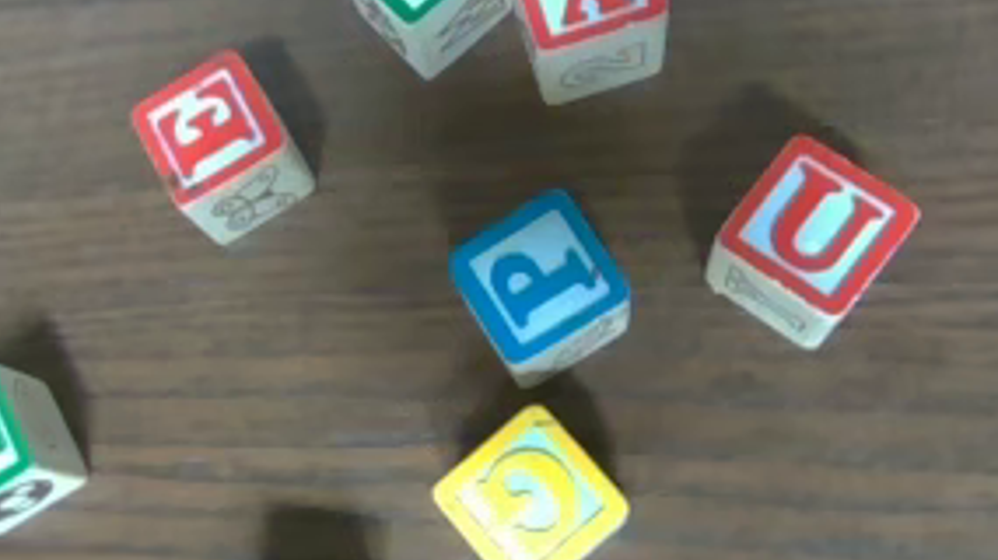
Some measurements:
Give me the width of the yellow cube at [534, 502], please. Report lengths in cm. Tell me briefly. Best guess: 2.9 cm.
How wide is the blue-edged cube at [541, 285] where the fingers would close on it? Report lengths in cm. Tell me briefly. Approximately 3.0 cm.
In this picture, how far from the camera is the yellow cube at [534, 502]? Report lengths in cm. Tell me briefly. About 23.3 cm.
